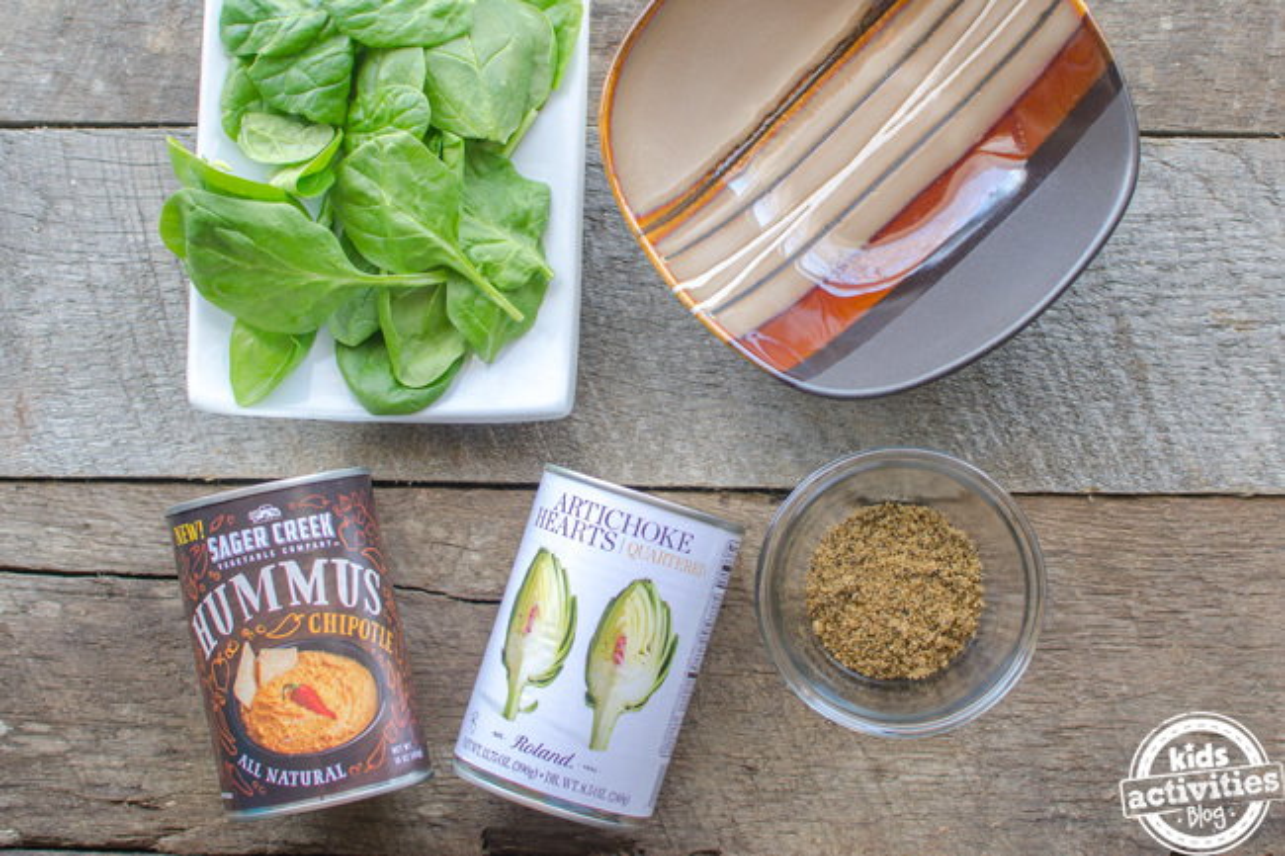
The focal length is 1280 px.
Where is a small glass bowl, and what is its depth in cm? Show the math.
Position in the image: (999, 594)
Edge pixels: (811, 475), (991, 706)
Size in the image = √((991 - 811)² + (706 - 475)²) = 293 px
True size ≈ 10.8 cm
Distance from the camera = focal length · true size / size in the image = 1280 · 10.8 / 293 = 47.2 cm
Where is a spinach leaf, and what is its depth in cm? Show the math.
Position in the image: (265, 259)
Edge pixels: (161, 222), (439, 281)
Size in the image = √((439 - 161)² + (281 - 222)²) = 284 px
True size ≈ 9.4 cm
Distance from the camera = focal length · true size / size in the image = 1280 · 9.4 / 284 = 42.4 cm
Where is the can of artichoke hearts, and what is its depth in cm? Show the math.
Position in the image: (594, 649)
Edge pixels: (542, 807), (645, 495)
Size in the image = √((645 - 542)² + (807 - 495)²) = 329 px
True size ≈ 11.0 cm
Distance from the camera = focal length · true size / size in the image = 1280 · 11.0 / 329 = 42.8 cm
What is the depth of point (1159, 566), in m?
0.485
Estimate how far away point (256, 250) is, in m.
0.420
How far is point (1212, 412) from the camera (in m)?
0.486
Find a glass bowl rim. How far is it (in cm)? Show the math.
Position in the image: (975, 489)
Edge pixels: (884, 447), (928, 736)
Size in the image = √((928 - 884)² + (736 - 447)²) = 292 px
True size ≈ 10.5 cm
Distance from the camera = focal length · true size / size in the image = 1280 · 10.5 / 292 = 46.0 cm
